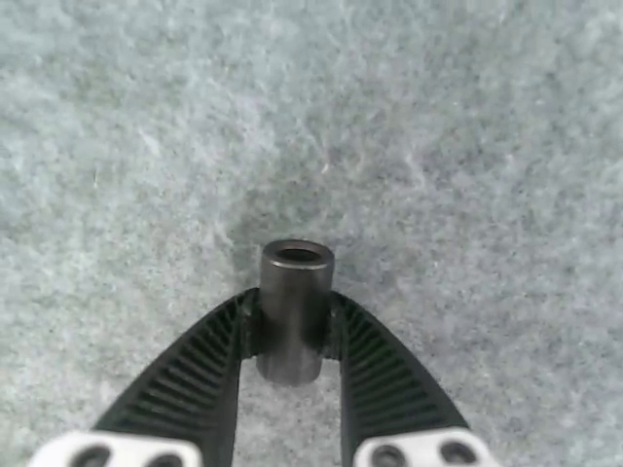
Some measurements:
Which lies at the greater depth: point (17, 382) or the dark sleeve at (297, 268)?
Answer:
point (17, 382)
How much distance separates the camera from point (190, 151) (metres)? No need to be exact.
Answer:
0.12
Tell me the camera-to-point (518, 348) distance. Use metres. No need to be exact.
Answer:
0.13
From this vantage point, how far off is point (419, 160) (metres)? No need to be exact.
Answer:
0.12
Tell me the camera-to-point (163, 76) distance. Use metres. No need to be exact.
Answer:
0.12
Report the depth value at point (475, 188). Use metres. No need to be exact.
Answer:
0.12
